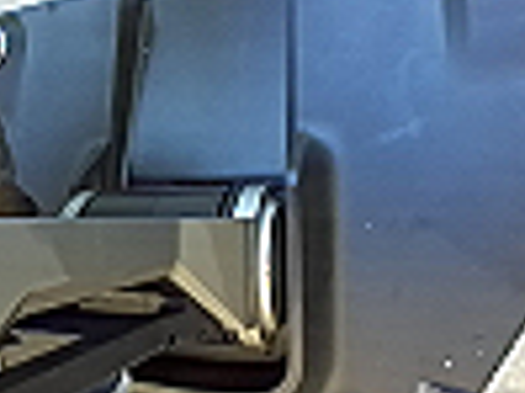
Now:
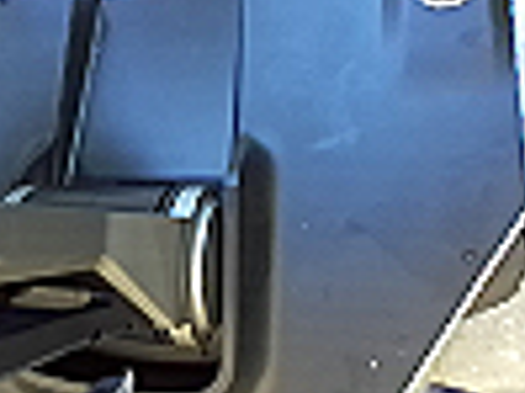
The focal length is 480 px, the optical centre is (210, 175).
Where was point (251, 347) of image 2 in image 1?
[319, 348]
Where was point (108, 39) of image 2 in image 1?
[156, 39]
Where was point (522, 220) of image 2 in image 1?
out of view
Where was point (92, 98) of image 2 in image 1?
[142, 99]
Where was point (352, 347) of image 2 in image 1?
[425, 347]
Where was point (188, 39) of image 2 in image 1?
[236, 36]
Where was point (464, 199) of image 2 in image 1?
out of view
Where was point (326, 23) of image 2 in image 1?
[383, 12]
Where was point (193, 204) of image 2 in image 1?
[256, 204]
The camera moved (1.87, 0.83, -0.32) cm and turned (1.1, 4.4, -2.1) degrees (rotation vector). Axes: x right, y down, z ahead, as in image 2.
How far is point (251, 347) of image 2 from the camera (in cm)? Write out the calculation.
Match in image 1: (319, 348)
Lens distortion: small
Without the rotation = (319, 348) rotated by (-1.1, -4.4, 2.1) degrees = (275, 359)
Disparity in x = 275 - 251 = 24 px
Pixels from centre = 275 - 210 = 65 px
Depth = (focal length · move right - pixels from centre · move ahead) / disparity = (480 · 1.87 - 65 · (-0.32)) / 24 = (897.6 - (-20.8)) / 24 = 918.4 / 24 = 38.3 cm
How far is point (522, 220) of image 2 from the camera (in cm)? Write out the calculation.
Match in image 1: out of view, so can't triangulate
Depth by eye ≈ 35.6 cm
